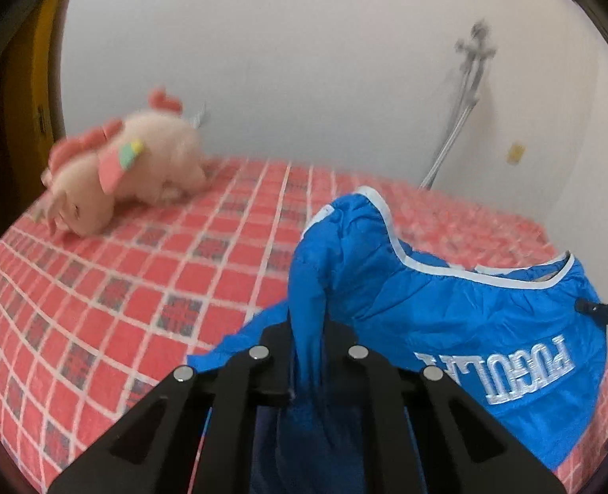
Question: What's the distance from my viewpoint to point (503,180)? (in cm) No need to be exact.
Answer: 82 centimeters

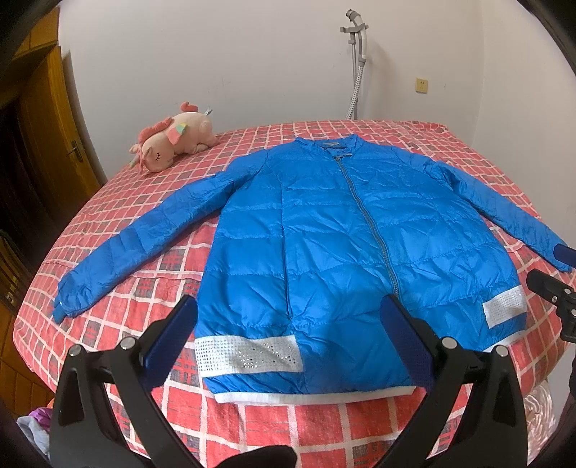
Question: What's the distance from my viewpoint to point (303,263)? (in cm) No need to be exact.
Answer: 26 centimeters

